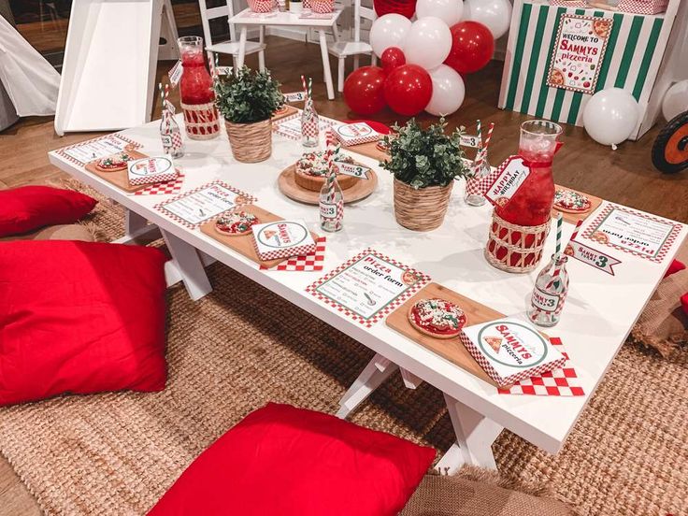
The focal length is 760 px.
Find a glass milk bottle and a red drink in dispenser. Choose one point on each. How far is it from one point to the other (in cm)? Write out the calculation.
Glass milk bottle: at (550, 293), depth ≈ 134.6 cm
Red drink in dispenser: at (527, 203), depth ≈ 141.4 cm
Offset in the image plane ≈ 16.6 cm
Depth offset = 141.4 − 134.6 = 6.8 cm
Distance = √(offset in the image plane² + depth offset²) = √(16.6² + 6.8²) = 17.9 cm
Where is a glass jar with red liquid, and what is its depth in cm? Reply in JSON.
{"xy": [197, 91], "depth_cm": 204.6}
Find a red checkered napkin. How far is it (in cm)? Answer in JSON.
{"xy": [549, 380], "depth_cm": 127.7}
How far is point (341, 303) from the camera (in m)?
1.447
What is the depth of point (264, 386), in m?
1.859
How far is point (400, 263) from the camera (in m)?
1.561
